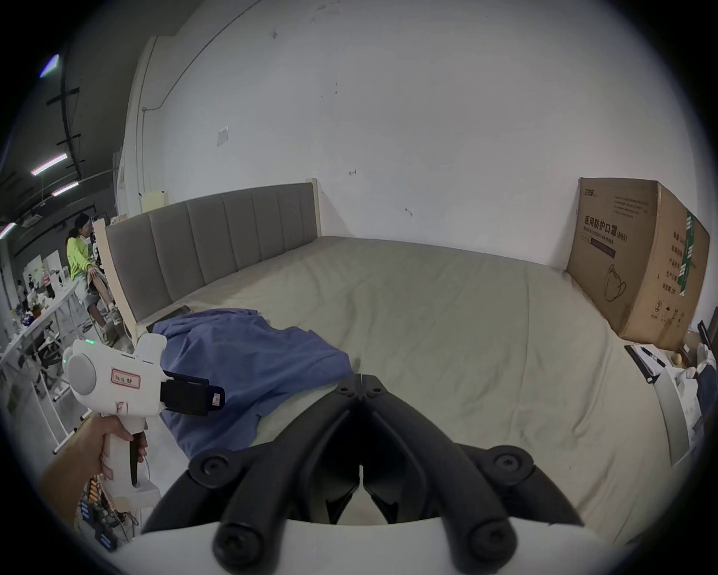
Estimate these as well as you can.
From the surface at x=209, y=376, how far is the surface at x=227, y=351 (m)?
0.062 metres
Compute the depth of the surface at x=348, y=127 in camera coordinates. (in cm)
101.5 centimetres
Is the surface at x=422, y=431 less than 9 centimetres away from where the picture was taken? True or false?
true
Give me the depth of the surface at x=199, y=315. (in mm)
497 millimetres
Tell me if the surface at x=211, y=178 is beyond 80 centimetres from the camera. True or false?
true
